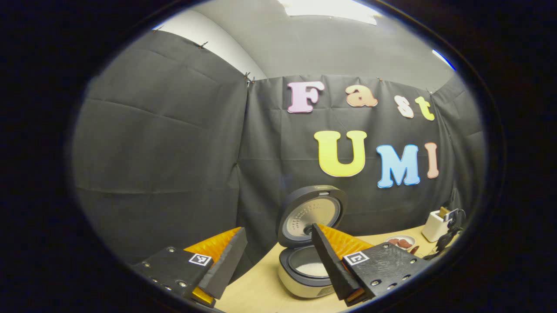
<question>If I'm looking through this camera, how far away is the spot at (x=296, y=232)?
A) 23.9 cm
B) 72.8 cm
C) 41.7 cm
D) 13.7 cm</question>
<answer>C</answer>
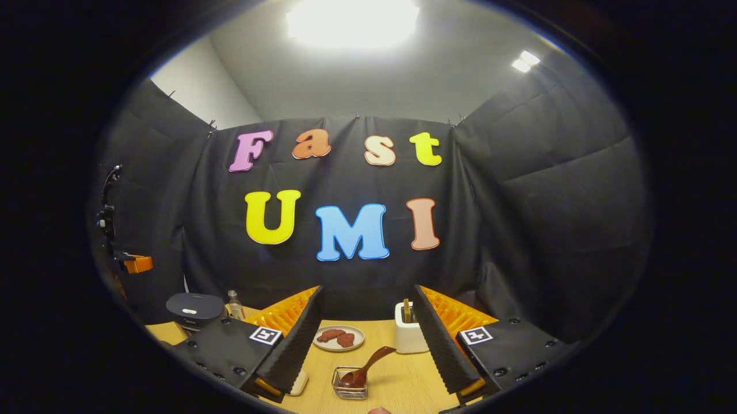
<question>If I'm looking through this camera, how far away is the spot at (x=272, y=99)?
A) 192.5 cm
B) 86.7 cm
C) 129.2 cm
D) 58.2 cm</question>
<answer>A</answer>
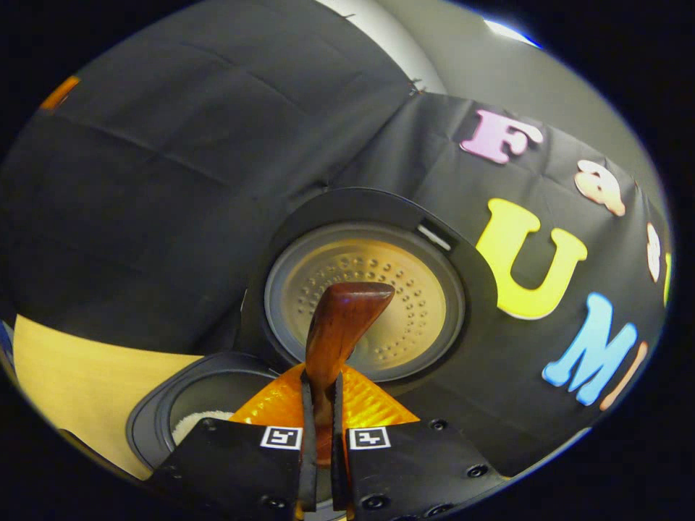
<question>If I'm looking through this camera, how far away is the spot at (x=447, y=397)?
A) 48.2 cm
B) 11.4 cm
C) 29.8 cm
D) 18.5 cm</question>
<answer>A</answer>
